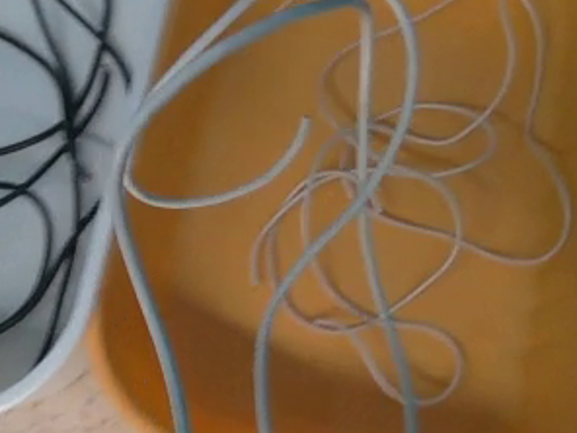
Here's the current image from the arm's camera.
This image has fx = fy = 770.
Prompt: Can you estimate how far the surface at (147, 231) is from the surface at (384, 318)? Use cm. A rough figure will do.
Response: 10 cm

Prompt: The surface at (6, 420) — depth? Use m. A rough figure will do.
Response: 0.29 m

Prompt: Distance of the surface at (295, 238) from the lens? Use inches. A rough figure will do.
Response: 12 in

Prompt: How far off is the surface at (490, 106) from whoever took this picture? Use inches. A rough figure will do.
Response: 12 in

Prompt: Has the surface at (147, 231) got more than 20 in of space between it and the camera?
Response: no

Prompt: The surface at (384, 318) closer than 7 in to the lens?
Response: no

